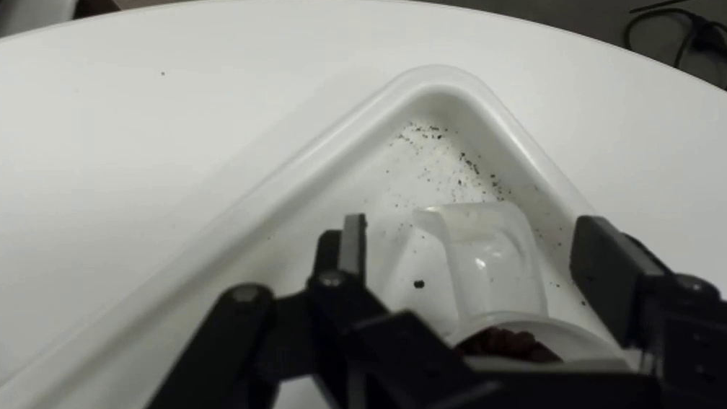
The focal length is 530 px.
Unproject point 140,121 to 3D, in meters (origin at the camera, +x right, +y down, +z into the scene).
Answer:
(-0.105, -0.039, 0.249)

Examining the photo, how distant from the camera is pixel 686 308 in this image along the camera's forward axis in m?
0.105

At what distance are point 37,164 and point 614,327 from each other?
9.52 inches

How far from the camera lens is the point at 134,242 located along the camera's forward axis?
240mm

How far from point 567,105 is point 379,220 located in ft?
0.389

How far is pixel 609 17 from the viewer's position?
1137 millimetres

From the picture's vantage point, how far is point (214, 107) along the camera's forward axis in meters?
0.254

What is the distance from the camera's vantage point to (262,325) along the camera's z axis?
108 mm

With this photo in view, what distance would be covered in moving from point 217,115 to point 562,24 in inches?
42.01

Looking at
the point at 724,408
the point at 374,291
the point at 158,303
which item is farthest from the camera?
the point at 374,291

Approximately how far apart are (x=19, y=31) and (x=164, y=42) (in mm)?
448

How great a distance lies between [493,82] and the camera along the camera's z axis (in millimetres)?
270

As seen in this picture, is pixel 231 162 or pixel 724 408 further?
pixel 231 162

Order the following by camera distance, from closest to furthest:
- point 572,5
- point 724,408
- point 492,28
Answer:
point 724,408, point 492,28, point 572,5

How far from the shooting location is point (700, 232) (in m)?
0.265

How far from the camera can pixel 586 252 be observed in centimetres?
15.7

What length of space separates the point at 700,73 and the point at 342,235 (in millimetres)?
1246

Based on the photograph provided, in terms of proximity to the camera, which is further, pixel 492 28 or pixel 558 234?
pixel 492 28

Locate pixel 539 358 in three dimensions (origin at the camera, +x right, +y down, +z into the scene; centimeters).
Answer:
(5.9, 5.1, 17.8)

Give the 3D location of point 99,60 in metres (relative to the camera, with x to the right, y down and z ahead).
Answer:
(-0.126, -0.069, 0.252)

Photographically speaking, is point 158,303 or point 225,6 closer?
point 158,303

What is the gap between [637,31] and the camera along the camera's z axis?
1131 millimetres

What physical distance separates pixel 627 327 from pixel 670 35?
123.4 centimetres
